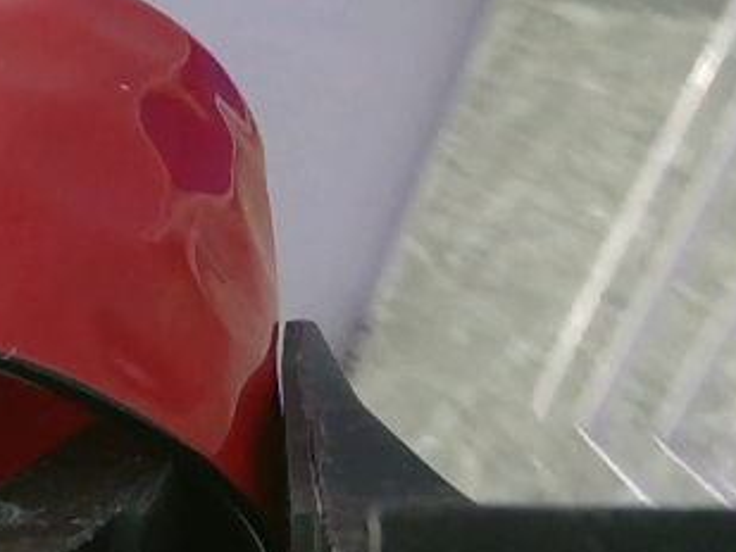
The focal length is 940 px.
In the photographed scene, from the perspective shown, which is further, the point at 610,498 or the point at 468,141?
the point at 468,141

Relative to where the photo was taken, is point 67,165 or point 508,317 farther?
point 508,317

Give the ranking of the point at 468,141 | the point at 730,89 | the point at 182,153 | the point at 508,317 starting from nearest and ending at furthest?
the point at 182,153 < the point at 730,89 < the point at 508,317 < the point at 468,141

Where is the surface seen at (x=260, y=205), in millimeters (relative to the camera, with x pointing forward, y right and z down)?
(136, -16, -10)

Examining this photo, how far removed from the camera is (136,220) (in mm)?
109

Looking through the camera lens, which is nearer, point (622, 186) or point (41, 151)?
point (41, 151)

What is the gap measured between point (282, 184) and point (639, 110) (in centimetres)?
31.9

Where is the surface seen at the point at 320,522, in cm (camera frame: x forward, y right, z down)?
(7.1, -0.4, 1.8)

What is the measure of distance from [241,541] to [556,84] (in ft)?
2.004

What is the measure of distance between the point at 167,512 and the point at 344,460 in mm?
17

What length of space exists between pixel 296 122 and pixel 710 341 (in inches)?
15.44

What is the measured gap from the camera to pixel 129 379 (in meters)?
0.094

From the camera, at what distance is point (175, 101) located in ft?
0.424

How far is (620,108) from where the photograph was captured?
0.617m

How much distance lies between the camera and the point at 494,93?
2.421ft

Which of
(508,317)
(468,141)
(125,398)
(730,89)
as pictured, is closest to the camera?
(125,398)

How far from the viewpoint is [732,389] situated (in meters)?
0.514

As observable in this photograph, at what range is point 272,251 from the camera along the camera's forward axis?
137 millimetres

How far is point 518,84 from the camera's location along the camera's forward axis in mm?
715

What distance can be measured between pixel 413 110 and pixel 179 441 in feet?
2.460

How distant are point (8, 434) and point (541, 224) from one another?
54.2 cm

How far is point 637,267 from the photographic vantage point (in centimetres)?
58.5

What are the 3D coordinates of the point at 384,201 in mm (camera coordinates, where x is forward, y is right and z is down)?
(853, 14, -69)
